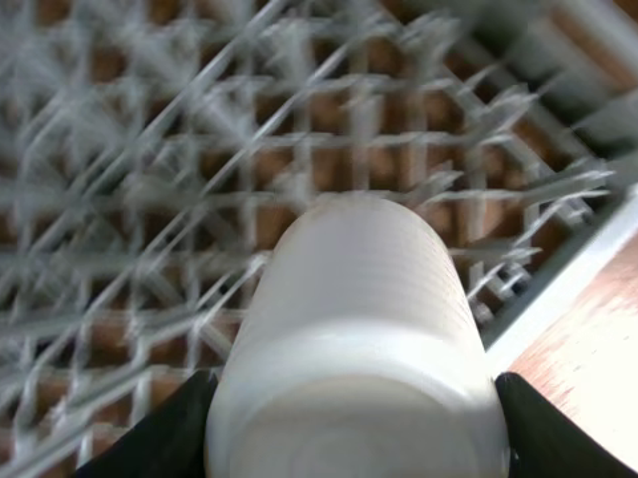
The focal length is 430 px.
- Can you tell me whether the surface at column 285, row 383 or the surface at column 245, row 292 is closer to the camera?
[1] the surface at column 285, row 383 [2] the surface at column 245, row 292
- [1] the surface at column 285, row 383
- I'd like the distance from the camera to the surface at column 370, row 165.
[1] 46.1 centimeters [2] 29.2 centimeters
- [2] 29.2 centimeters
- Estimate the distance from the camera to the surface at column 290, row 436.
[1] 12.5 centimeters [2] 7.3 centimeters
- [2] 7.3 centimeters
